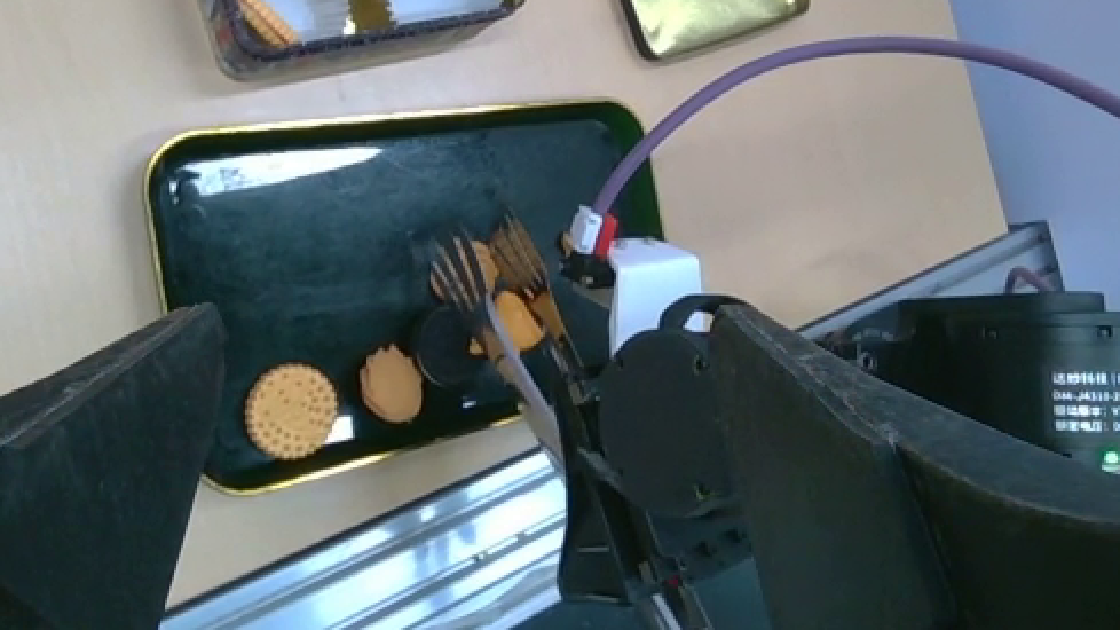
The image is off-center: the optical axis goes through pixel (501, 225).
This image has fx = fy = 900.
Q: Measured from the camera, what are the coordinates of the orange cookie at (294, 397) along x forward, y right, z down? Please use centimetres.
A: (46.1, -10.6, 8.8)
